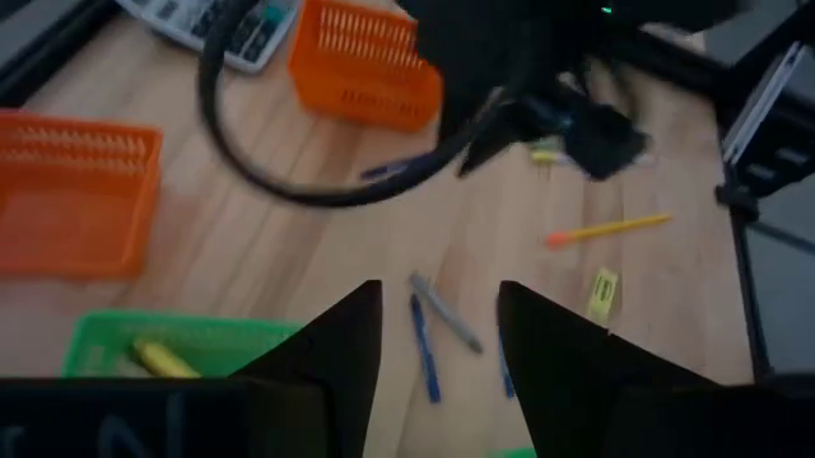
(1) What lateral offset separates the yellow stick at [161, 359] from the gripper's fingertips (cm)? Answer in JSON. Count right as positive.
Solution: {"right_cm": -17.5}
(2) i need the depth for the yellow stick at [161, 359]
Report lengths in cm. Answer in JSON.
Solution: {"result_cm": 27.0}
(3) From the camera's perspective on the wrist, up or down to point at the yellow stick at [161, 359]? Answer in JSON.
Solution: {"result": "down"}
